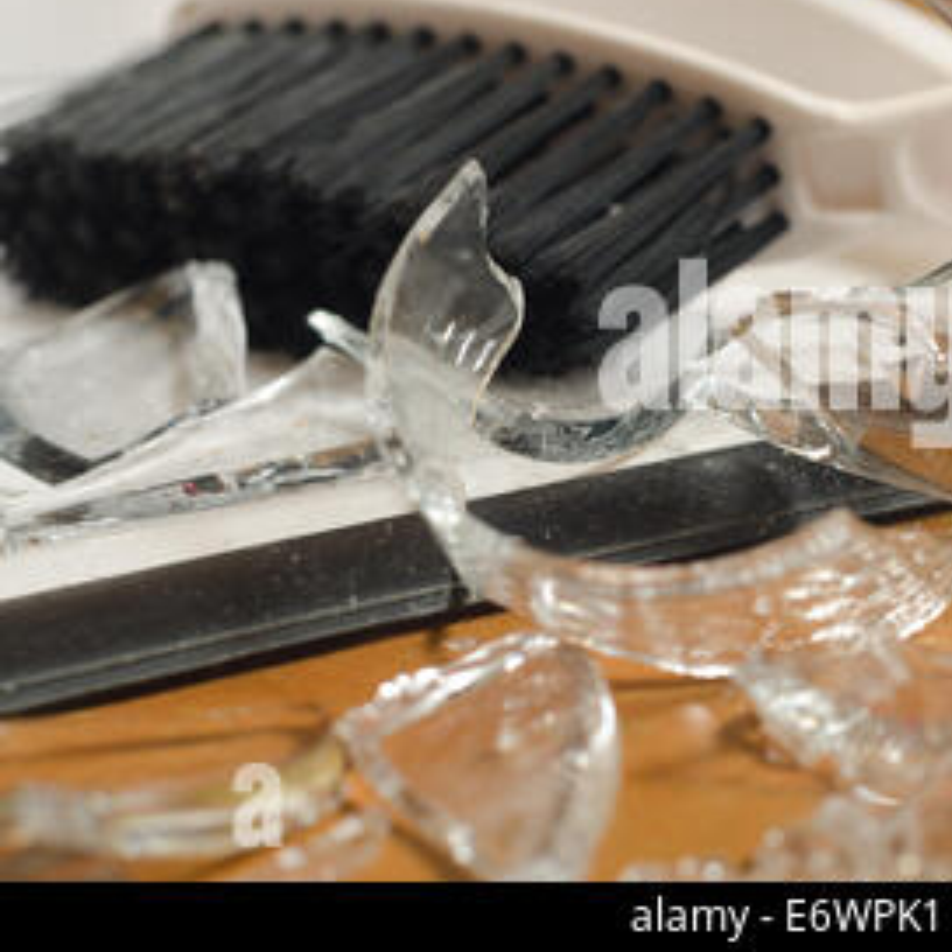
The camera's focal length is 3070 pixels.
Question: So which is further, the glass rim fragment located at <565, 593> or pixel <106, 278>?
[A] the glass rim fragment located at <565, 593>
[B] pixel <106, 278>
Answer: B

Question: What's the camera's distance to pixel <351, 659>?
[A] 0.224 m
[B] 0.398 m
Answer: B

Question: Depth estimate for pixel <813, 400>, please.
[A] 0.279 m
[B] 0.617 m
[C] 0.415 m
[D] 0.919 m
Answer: C

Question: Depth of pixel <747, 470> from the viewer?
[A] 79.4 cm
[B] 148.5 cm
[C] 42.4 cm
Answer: C

